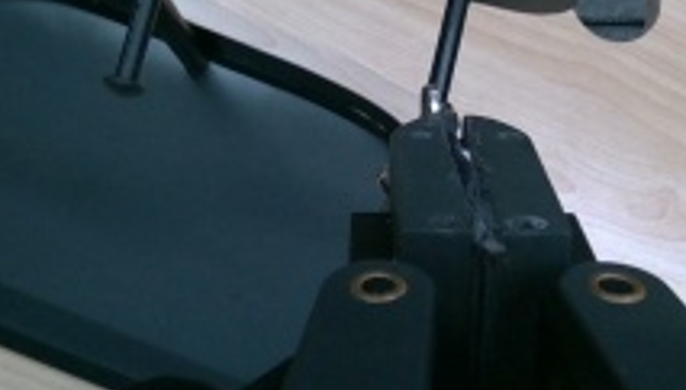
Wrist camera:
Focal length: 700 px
Check if point (520, 162) is closer to camera than point (111, 188).
Answer:
yes
Are the camera and point (14, 372) separated by more than 600 millimeters?
Answer:
no
Of point (326, 314) and point (24, 78), which has the smaller depth?
Answer:
point (326, 314)
depth of point (494, 69)
Answer:
approx. 343 millimeters
